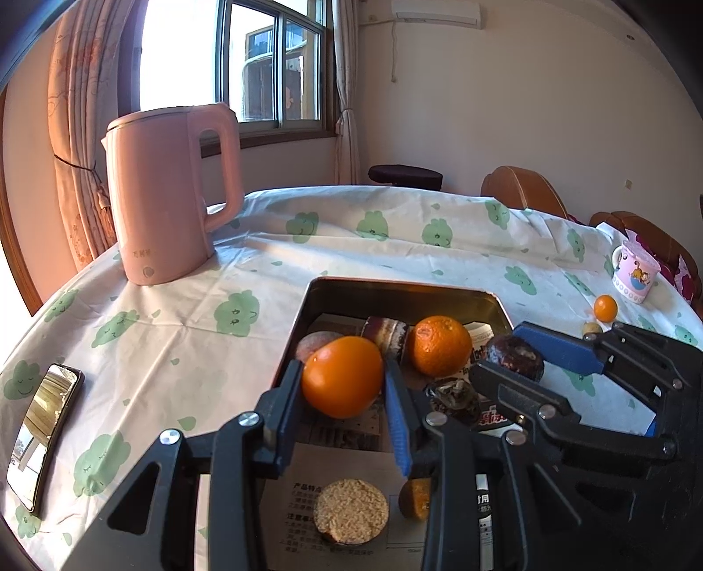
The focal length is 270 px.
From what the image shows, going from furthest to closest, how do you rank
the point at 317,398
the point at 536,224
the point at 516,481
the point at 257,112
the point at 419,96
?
the point at 419,96
the point at 257,112
the point at 536,224
the point at 317,398
the point at 516,481

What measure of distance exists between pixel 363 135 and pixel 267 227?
7.674 feet

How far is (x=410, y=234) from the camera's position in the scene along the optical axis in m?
0.357

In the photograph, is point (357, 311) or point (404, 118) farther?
point (404, 118)

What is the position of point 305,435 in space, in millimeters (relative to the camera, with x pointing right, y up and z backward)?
(-23, -80, -145)

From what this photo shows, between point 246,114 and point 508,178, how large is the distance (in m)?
1.580

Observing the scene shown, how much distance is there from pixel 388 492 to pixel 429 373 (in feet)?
0.275

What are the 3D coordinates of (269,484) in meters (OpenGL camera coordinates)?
(-0.041, -0.100, -0.117)

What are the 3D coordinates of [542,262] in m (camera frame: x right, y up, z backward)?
(0.317, 0.061, -0.340)

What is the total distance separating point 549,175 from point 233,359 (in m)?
2.731

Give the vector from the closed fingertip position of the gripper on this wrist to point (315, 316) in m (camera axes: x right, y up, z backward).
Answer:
(-0.023, 0.022, -0.090)

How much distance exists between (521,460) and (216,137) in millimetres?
1431

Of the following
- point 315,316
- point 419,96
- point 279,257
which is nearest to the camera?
point 315,316

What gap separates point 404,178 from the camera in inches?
71.35

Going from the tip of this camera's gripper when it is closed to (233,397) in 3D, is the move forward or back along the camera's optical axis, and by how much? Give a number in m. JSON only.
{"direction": "forward", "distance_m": 0.034}

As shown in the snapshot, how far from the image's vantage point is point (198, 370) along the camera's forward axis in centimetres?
17.9

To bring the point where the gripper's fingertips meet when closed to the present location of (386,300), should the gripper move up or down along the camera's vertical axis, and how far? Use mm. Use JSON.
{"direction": "up", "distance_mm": 35}

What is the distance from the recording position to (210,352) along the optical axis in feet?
0.642

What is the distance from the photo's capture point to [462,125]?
1820 millimetres

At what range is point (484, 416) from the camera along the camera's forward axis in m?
0.150

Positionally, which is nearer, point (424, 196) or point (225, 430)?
point (225, 430)

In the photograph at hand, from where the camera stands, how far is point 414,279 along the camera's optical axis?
27.5 cm

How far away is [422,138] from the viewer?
2024 millimetres

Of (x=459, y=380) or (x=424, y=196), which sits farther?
(x=424, y=196)

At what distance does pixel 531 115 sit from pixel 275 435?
2.726 m

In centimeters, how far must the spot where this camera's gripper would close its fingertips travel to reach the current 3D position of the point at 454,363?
8.1

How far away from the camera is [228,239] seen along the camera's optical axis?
1.184 feet
